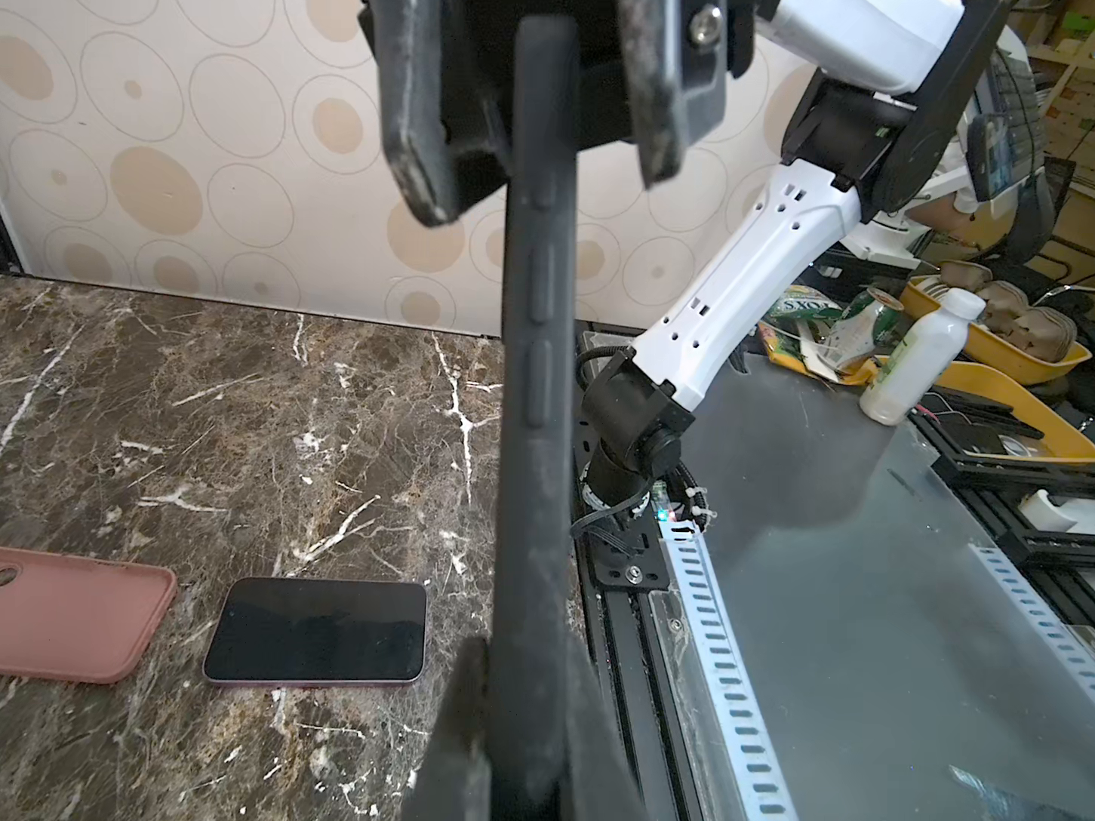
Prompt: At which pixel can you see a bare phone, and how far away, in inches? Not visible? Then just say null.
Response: (318, 629), 15 inches

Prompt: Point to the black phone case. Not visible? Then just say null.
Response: (537, 389)

